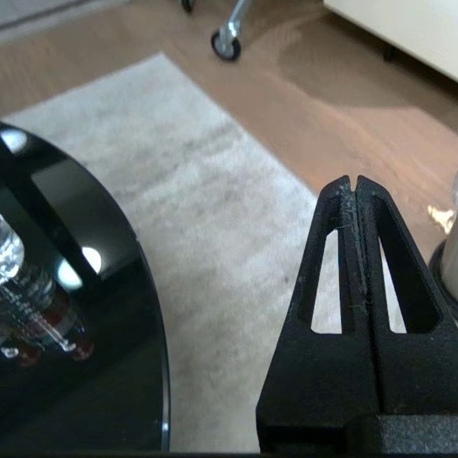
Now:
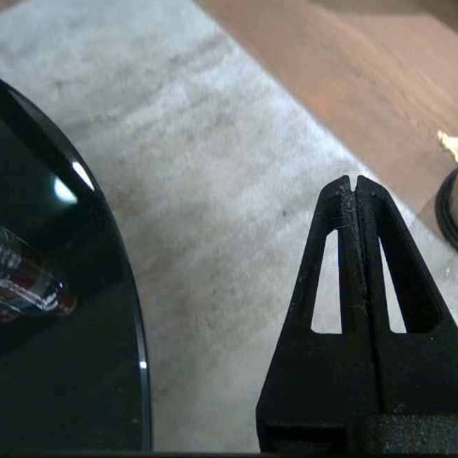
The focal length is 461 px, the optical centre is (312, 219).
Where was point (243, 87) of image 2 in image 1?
[250, 168]
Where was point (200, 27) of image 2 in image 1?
[213, 117]
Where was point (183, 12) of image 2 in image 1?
[199, 105]
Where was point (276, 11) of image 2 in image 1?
[281, 105]
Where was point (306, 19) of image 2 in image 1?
[307, 111]
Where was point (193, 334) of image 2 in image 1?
[195, 394]
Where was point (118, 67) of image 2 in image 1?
[137, 150]
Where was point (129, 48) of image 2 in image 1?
[149, 134]
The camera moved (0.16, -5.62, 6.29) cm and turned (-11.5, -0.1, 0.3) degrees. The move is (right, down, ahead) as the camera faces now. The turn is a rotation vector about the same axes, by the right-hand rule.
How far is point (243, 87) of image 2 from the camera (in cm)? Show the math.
In image 1: (250, 168)
Lens distortion: small
Corrected for the turn = (250, 168) rotated by (11.5, 0.1, -0.3) degrees = (248, 71)
Parallax in y = 71 - 87 = -16 px
Pixels from centre = 71 - 219 = -148 px
Depth = (focal length · move down - pixels from centre · move ahead) / parallax = (461 · (-5.62) - (-148) · 6.29) / (-16) = (-2590.82 - (-930.92)) / (-16) = -1659.9 / (-16) = 103.7 cm
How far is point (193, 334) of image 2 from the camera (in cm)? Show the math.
In image 1: (195, 394)
Lens distortion: small
Corrected for the turn = (195, 394) rotated by (11.5, 0.1, -0.3) degrees = (203, 295)
Parallax in y = 295 - 334 = -39 px
Pixels from centre = 295 - 219 = 76 px
Depth = (focal length · move down - pixels from centre · move ahead) / parallax = (461 · (-5.62) - 76 · 6.29) / (-39) = (-2590.82 - 478.04) / (-39) = -3068.86 / (-39) = 78.7 cm
